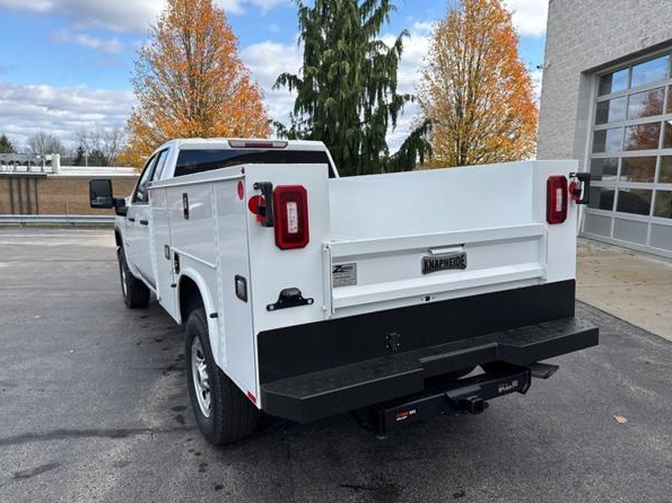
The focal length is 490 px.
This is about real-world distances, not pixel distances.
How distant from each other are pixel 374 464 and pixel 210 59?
1665cm

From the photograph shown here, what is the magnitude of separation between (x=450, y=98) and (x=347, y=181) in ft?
40.1

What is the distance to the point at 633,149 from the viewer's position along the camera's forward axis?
11208 mm

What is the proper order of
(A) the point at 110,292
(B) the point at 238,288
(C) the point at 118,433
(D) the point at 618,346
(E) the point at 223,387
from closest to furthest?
1. (B) the point at 238,288
2. (E) the point at 223,387
3. (C) the point at 118,433
4. (D) the point at 618,346
5. (A) the point at 110,292

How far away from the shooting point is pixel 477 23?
14.3m

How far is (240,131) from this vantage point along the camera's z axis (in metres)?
17.2

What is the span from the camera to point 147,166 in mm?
5502

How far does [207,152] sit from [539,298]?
10.4 feet

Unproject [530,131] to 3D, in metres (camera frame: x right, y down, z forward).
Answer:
(6.10, -3.78, 15.50)

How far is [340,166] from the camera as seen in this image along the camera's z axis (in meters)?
12.8

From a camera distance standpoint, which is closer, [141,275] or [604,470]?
[604,470]

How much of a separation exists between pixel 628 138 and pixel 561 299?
10.2m

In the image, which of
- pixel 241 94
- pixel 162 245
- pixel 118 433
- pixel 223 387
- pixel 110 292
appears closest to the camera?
pixel 223 387

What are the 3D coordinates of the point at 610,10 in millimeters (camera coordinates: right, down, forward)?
(6247, -5491, 11257)

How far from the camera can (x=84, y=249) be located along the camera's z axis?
1362 centimetres

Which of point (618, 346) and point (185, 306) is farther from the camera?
point (618, 346)

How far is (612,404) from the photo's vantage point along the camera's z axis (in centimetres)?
385

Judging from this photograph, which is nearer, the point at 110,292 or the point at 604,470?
the point at 604,470

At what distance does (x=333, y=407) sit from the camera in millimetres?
2251

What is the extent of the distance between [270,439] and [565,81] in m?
13.3

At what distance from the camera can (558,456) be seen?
310cm

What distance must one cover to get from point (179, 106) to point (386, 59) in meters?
7.95

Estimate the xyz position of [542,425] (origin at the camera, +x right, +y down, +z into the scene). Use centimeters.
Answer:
(147, 124, 349)
